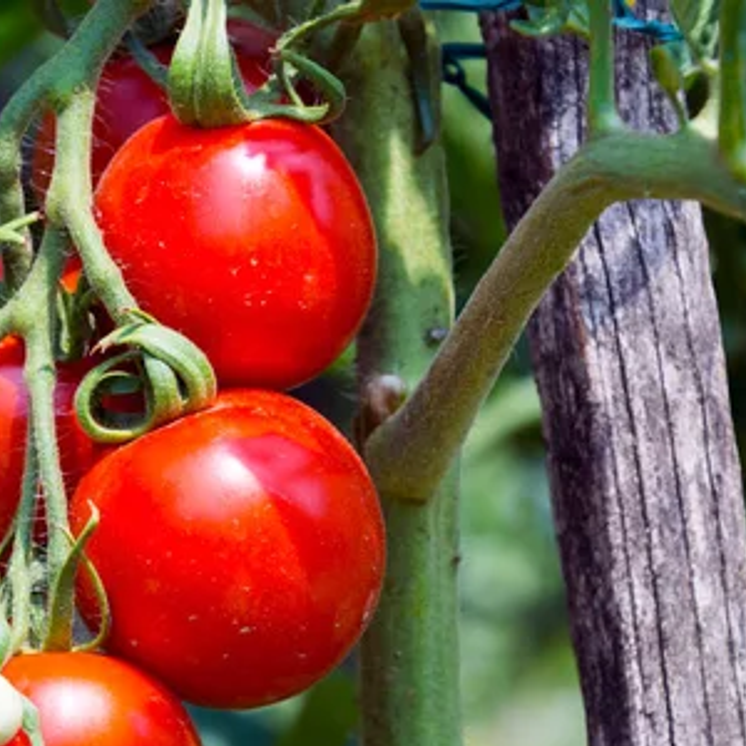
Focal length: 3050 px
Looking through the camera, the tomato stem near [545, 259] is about 58.0cm away.
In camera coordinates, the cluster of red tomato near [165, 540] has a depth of 57.6cm.
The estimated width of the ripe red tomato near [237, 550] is 6.0cm.
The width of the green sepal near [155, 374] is 2.7cm.
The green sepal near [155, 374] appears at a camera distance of 58.5cm.
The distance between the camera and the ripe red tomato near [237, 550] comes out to 57.6cm.
